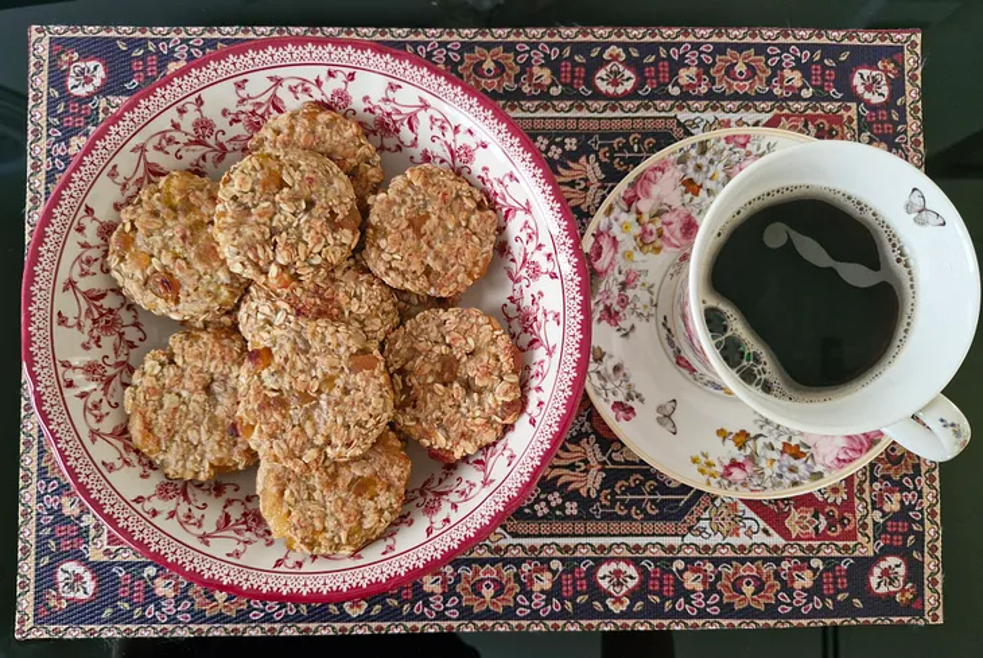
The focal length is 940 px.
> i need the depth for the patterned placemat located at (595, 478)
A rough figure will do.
Roughly 44 centimeters.
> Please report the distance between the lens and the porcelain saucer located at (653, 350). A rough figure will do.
Roughly 43 centimeters.
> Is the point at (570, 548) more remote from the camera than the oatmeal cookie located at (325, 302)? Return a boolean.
True
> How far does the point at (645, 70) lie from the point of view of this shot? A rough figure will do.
Roughly 45 centimeters.
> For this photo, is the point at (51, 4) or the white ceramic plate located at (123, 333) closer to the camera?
The white ceramic plate located at (123, 333).
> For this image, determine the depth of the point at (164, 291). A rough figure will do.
Roughly 36 centimeters.
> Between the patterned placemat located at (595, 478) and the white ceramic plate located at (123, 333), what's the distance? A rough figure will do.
Roughly 22 centimeters.
